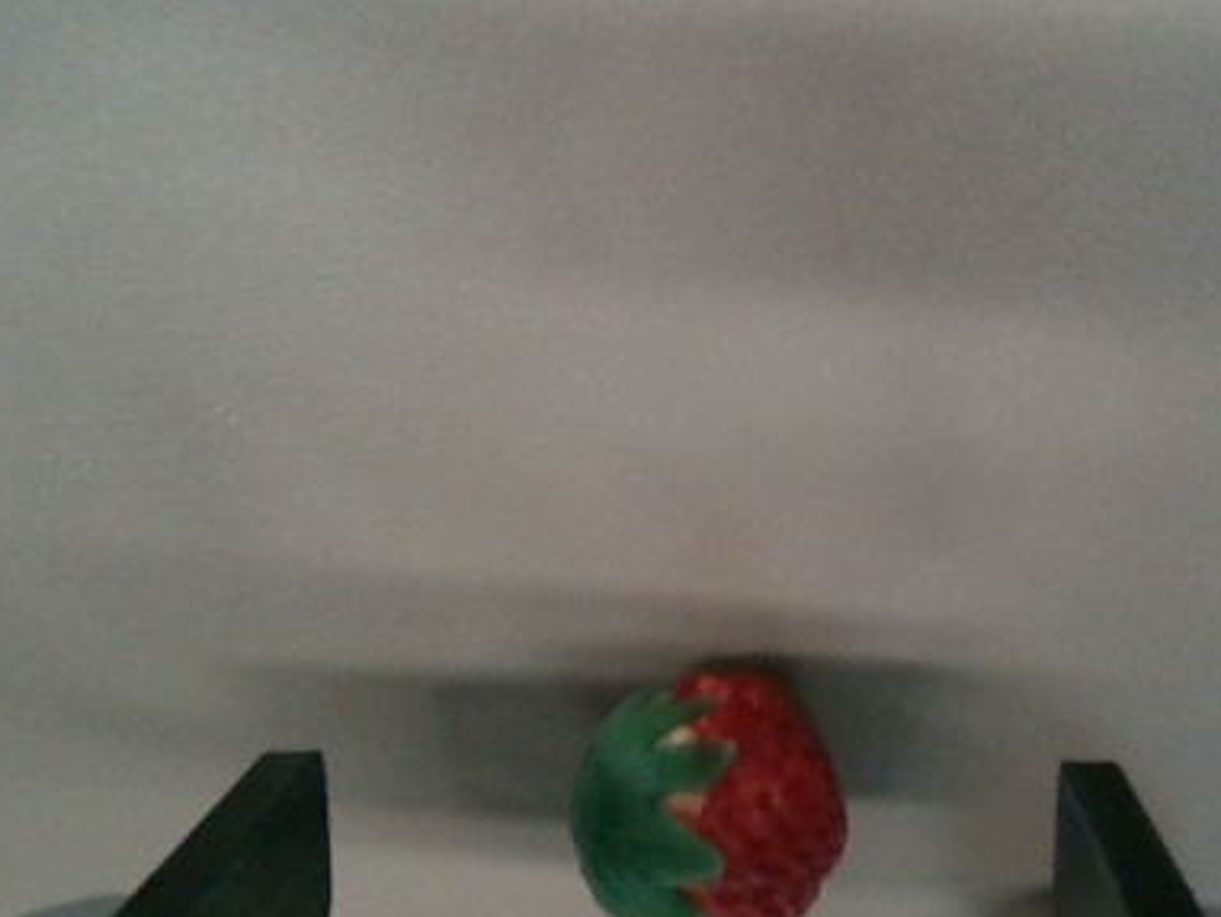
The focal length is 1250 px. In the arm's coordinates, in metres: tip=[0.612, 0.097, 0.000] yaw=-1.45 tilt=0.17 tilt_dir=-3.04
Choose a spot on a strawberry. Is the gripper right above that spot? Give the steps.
Strawberry: at (709, 828)
Where the gripper would land: (705, 786)
Error right in the picture ≈ 0.002 m
Error up in the picture ≈ 0.013 m (measured in the arm's xy plane; from this camera angle, the point appears below the landing spot)
Picture right, in the arm's axes = (cos(yaw), sin(yaw)) = (cos(-1.45), sin(-1.45)) = (0.121, -0.993)
Picture up, in the arm's axes = (-sin(yaw), cos(yaw)) = (0.993, 0.121)
Move = error right · picture right + error up · picture up = 0.002 · (0.121, -0.993) + 0.013 · (0.993, 0.121) = (0.013, 0.000) m
New position = tip + move = (0.612, 0.097) + (0.013, 0.000) = (0.625, 0.097) m
Length of the move = √(0.013² + 0.000²) = 0.013 m
Lined up (within 0.02 m)? 0.013 < 0.02, so yes
